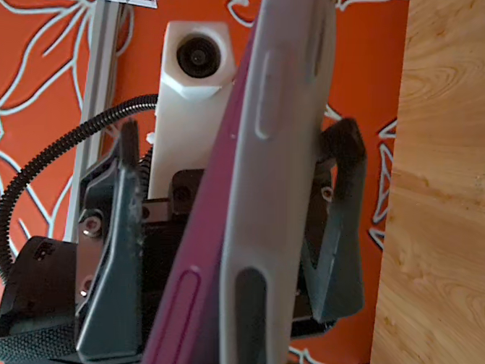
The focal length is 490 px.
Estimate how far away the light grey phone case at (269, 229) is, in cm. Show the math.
Actual span ≈ 1.2 cm
Opposite edges: (226, 226), (303, 232)
Span in the image = √((303 − 226)² + (232 − 226)²) = 77 px
Distance from the camera = focal length × actual span ÷ span in the image = 490 × 1.2 ÷ 77 = 7.6 cm
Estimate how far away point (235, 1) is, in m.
0.722
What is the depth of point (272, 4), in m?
0.087
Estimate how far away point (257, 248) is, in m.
0.073
